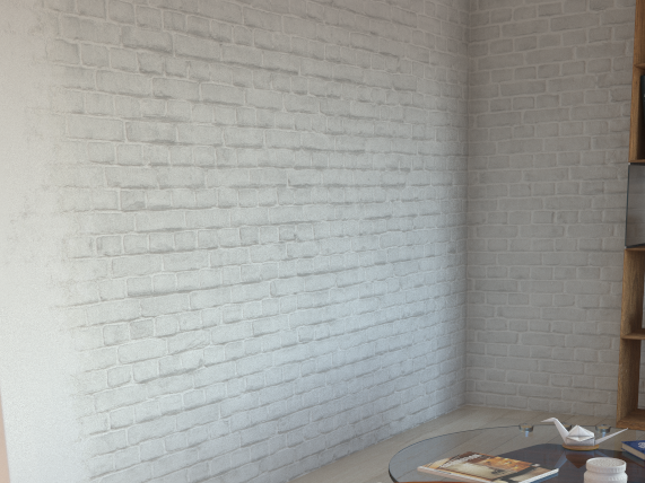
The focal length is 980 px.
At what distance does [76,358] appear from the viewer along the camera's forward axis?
320 cm

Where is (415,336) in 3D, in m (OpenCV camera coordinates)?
(0.49, 0.50, 5.20)

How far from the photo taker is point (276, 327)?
13.6 ft

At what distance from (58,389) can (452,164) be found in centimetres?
299

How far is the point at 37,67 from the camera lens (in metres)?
3.13

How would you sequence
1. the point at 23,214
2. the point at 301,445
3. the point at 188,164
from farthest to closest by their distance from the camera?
the point at 301,445 > the point at 188,164 > the point at 23,214

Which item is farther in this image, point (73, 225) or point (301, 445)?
point (301, 445)

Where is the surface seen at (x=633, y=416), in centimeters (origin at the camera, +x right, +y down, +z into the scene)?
(158, 88, 495)

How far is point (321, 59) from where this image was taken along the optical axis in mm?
4449

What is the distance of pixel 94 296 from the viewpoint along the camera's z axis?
10.8 feet

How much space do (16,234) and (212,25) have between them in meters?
1.22

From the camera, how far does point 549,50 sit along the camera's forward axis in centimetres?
545

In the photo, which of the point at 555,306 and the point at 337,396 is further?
the point at 555,306

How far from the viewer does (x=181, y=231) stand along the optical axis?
3.66 metres

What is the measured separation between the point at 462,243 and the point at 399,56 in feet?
3.82

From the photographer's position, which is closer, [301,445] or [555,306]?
[301,445]

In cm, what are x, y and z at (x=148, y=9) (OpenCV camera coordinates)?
(-59, -76, 355)

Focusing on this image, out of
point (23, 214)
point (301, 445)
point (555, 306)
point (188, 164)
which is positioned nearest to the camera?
point (23, 214)

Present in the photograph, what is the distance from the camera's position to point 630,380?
16.4ft

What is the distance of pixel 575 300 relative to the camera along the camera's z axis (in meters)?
5.39

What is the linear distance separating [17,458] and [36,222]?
730 millimetres

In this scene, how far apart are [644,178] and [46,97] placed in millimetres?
3066

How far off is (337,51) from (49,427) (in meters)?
2.22
